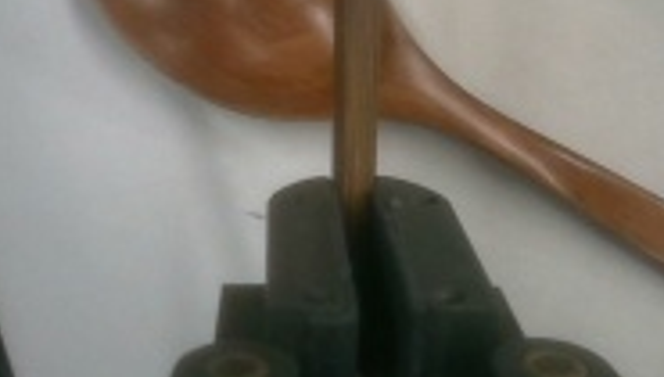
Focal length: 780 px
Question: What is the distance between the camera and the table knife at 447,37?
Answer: Not visible.

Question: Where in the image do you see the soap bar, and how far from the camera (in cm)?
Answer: Not in the image.

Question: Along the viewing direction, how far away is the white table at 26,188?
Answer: 15.3 cm.

